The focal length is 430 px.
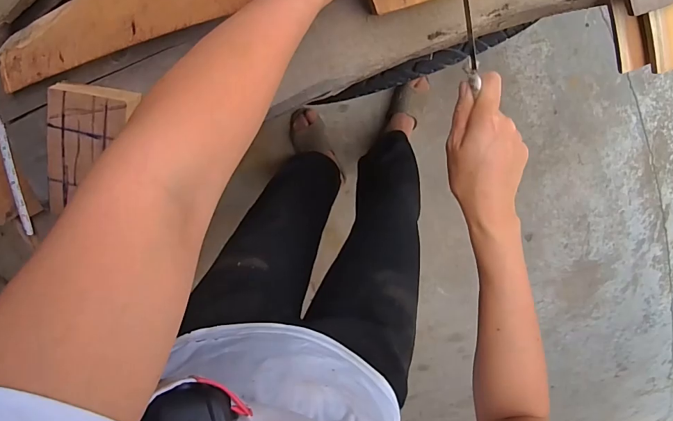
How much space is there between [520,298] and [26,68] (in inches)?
22.53

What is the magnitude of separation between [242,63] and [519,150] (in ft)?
0.881

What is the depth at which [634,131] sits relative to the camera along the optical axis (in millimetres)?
1097

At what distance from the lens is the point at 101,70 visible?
0.407m

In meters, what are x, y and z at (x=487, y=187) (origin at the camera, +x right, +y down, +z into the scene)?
(0.132, -0.017, 0.357)

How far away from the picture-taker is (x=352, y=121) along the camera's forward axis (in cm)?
111.9

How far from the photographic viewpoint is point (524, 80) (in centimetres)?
105.0

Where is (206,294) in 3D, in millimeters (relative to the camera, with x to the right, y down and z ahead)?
(-164, 111, 526)

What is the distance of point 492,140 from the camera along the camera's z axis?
34.8 centimetres

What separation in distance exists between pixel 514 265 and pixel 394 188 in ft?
1.373

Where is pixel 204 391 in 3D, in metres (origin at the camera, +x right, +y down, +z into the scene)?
(-0.066, 0.096, 0.200)

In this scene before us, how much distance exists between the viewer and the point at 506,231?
1.184 feet

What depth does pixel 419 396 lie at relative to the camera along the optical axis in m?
1.712

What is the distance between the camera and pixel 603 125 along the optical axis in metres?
1.102

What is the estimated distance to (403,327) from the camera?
1.891 ft
